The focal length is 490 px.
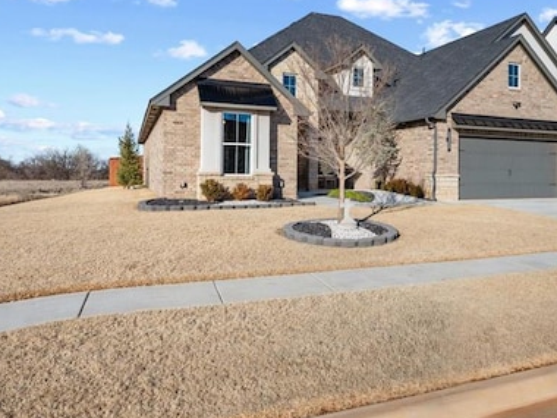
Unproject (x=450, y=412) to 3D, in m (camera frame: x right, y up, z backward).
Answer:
(1.32, -1.55, -3.68)

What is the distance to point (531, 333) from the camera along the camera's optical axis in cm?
495

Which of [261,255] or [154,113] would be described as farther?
[154,113]

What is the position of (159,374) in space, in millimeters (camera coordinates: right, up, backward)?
(-959, -1356, -4314)

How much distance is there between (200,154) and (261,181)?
7.48 feet

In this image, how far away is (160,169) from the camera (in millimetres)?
18512

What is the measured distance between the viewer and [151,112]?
66.4 ft

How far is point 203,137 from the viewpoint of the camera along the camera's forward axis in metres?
17.0

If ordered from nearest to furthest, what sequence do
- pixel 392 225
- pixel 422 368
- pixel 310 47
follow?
pixel 422 368, pixel 392 225, pixel 310 47

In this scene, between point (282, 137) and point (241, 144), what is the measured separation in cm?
182

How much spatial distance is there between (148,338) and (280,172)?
13.8m

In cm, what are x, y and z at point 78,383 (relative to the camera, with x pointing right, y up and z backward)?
(-155, -136, -423)

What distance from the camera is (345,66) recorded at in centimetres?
1430

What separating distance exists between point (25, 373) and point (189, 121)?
44.4 feet

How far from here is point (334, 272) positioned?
773cm

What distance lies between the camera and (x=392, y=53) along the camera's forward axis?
88.0ft

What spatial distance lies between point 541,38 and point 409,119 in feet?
27.9

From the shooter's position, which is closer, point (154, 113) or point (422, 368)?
point (422, 368)

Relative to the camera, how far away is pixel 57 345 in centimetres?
496

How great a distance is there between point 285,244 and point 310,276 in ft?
6.83

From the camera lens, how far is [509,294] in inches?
245

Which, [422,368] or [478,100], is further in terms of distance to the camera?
[478,100]

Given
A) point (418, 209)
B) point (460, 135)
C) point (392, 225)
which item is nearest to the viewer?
point (392, 225)
